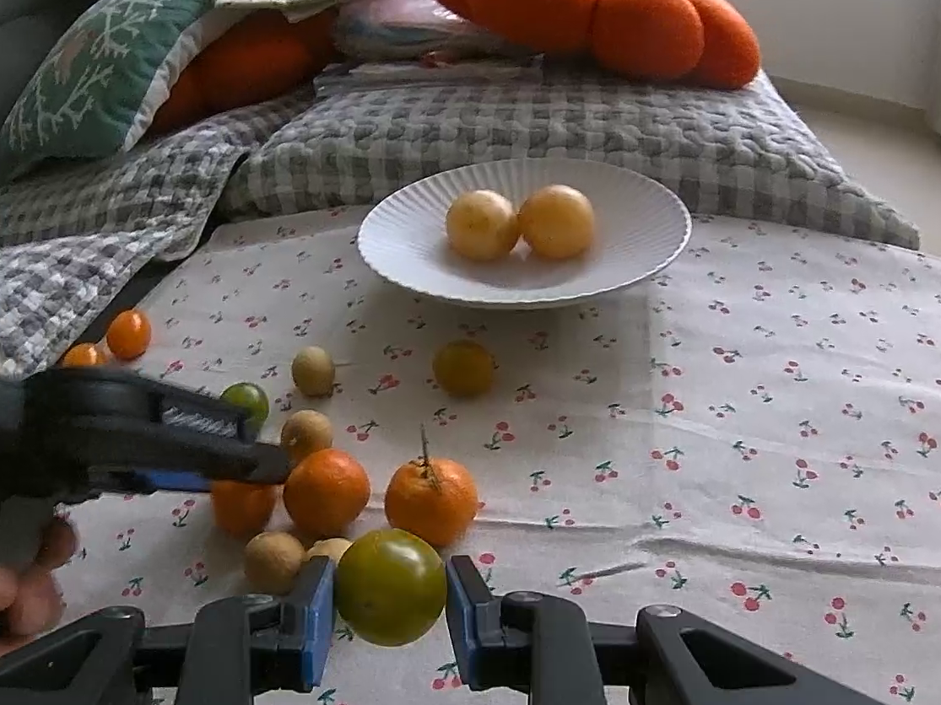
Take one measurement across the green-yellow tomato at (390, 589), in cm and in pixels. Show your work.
True size ≈ 2.7 cm
Edge pixels: (390, 528), (390, 647)
Size in pixels = 647 − 528 = 119 px
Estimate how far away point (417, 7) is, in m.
0.65
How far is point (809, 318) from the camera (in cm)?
32.8
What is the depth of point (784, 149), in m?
0.39
